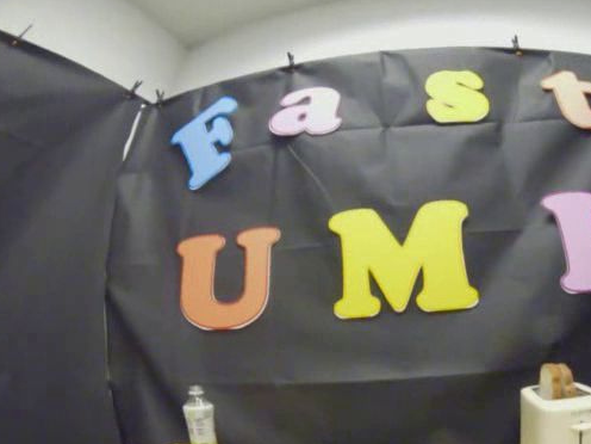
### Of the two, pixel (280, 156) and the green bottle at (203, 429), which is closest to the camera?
The green bottle at (203, 429)

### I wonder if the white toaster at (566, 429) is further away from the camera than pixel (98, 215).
No

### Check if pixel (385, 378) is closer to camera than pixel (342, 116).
Yes

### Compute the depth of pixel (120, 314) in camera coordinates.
0.986 m

